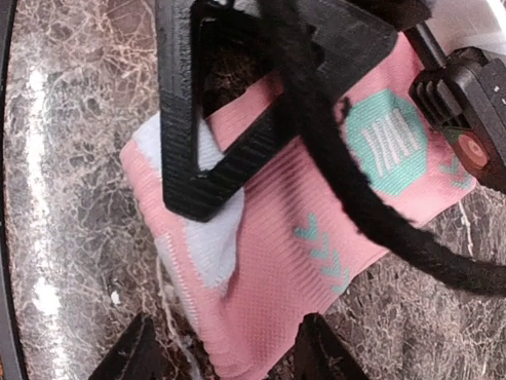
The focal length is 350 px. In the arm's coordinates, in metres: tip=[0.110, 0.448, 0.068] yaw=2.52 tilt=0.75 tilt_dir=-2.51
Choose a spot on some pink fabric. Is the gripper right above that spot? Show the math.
Pink fabric: at (288, 276)
Going straight down, the gripper lands at: (202, 309)
Gap right in the image ~ 0.034 m
Gap up in the image ~ 0.009 m
Image right, in the arm's axes = (cos(yaw), sin(yaw)) = (cos(2.52), sin(2.52)) = (-0.813, 0.582)
Image up, in the arm's axes = (-sin(yaw), cos(yaw)) = (-0.582, -0.813)
Move = gap right * image right + gap up * image up = 0.034 * (-0.813, 0.582) + 0.009 * (-0.582, -0.813) = (-0.033, 0.012) m
New position = tip + move = (0.110, 0.448) + (-0.033, 0.012) = (0.077, 0.460) m
Distance to move = sqrt((-0.033)**2 + 0.012**2) = 0.035 m
Lined up (within 0.02 m)? 0.035 >= 0.02, so no
